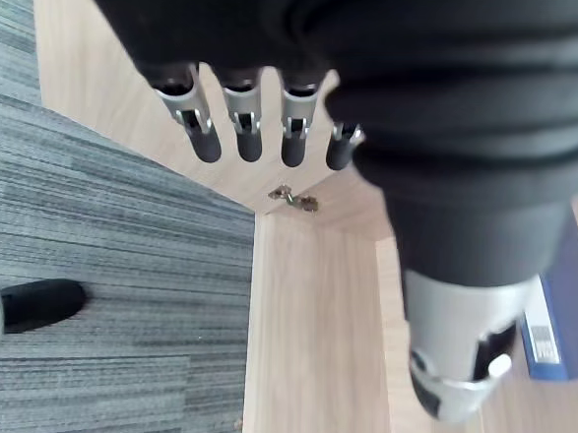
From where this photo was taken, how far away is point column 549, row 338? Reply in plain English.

Looking through the camera, point column 549, row 338 is about 31.0 centimeters away.

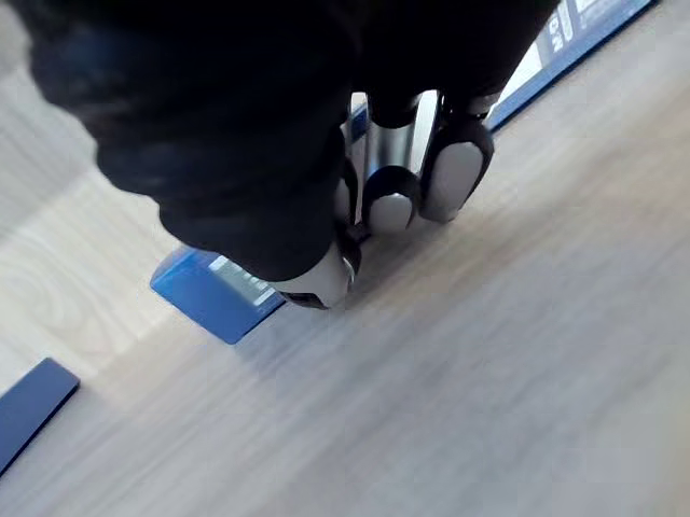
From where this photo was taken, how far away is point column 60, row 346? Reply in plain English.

Looking through the camera, point column 60, row 346 is about 35.7 centimeters away.

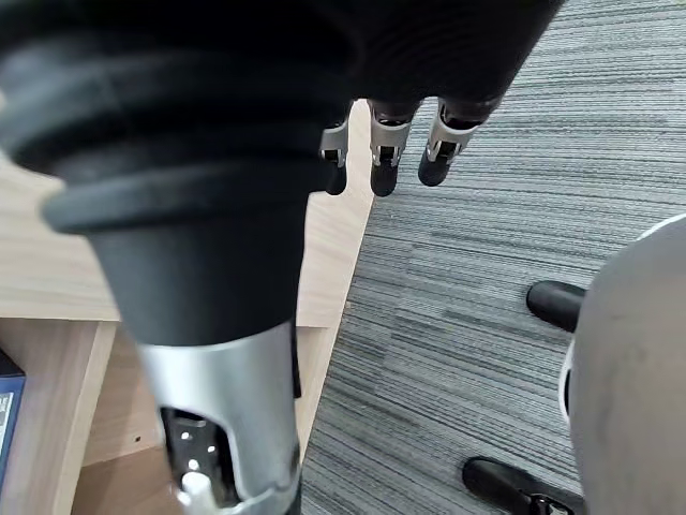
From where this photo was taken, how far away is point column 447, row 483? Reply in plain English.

Looking through the camera, point column 447, row 483 is about 54.8 centimeters away.

